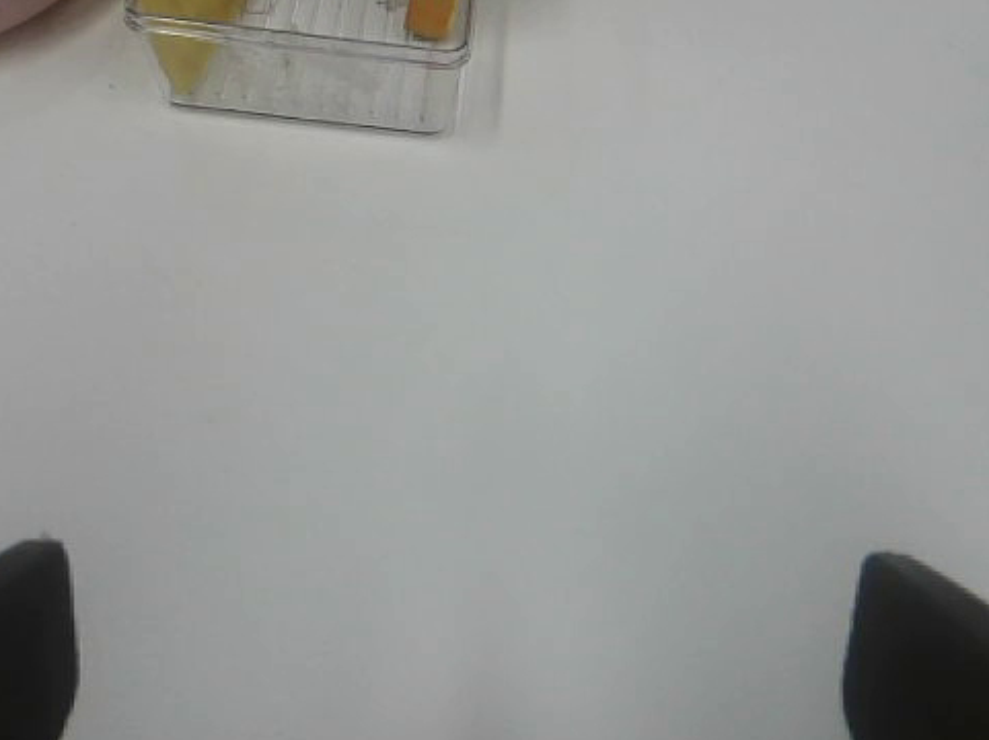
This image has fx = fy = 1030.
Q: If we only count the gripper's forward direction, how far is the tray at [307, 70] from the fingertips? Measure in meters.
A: Around 0.314m
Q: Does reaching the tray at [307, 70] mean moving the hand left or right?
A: Left
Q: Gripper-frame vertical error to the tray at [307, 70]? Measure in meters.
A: 0.032m up
